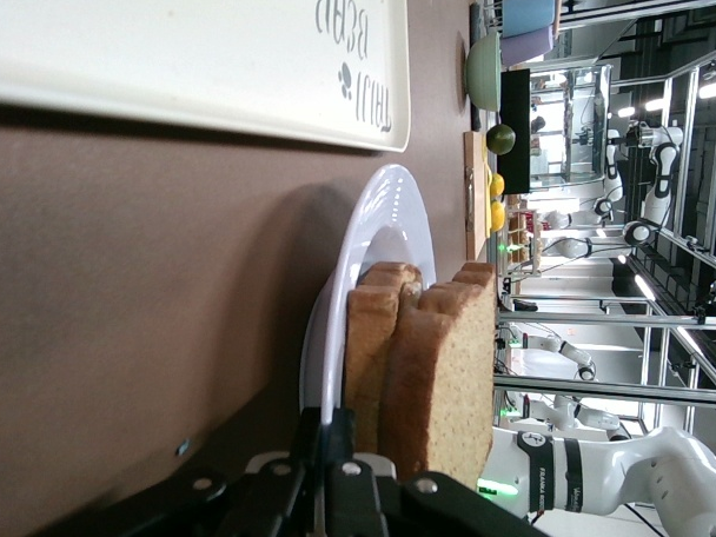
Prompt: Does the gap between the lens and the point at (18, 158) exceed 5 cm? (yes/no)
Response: yes

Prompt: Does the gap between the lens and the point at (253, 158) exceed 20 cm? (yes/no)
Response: no

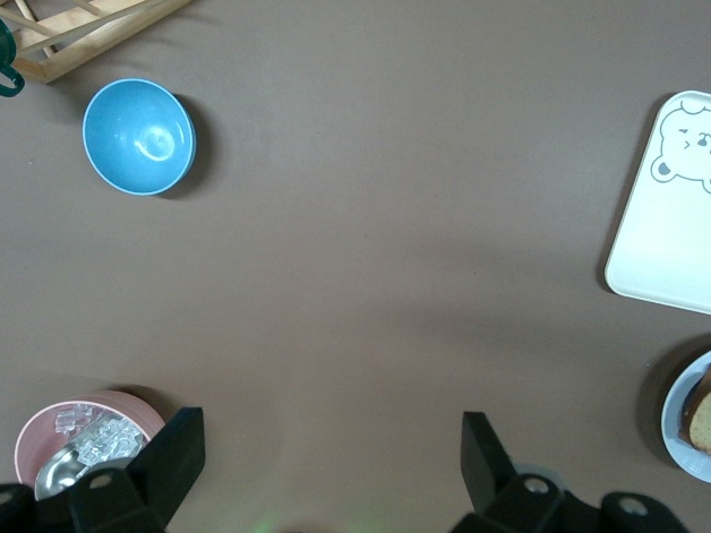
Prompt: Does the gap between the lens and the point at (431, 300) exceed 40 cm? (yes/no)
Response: yes

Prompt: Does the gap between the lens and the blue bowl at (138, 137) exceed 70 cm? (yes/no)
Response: no

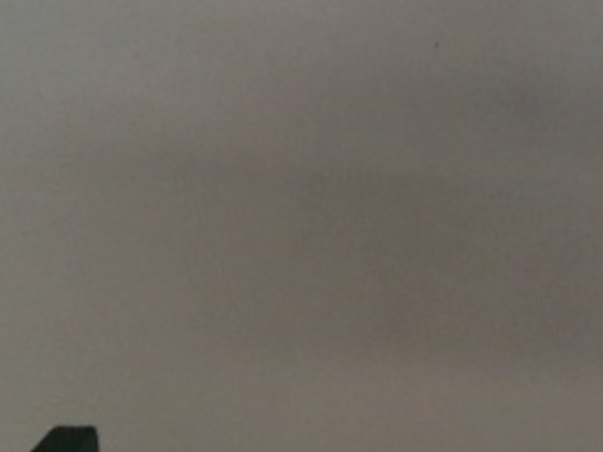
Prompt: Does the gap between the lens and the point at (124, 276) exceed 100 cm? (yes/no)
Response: no

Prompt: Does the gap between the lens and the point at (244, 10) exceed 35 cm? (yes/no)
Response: yes

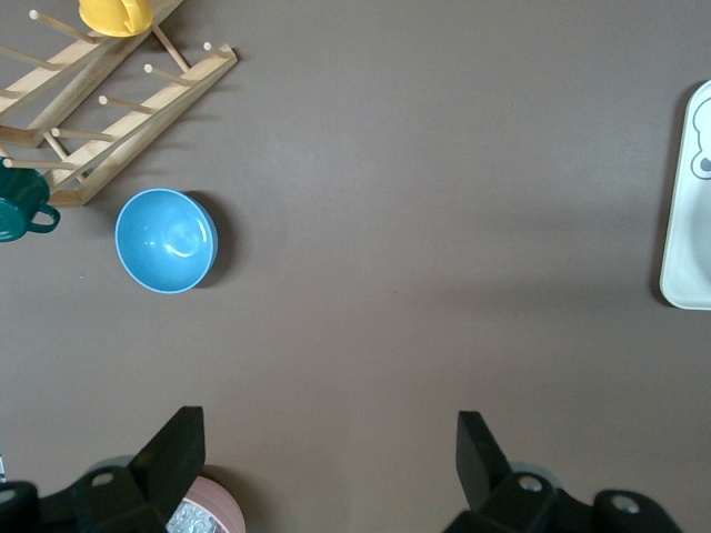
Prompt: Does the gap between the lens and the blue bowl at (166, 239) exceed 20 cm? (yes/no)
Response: yes

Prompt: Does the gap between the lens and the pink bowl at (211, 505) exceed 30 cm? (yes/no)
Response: yes

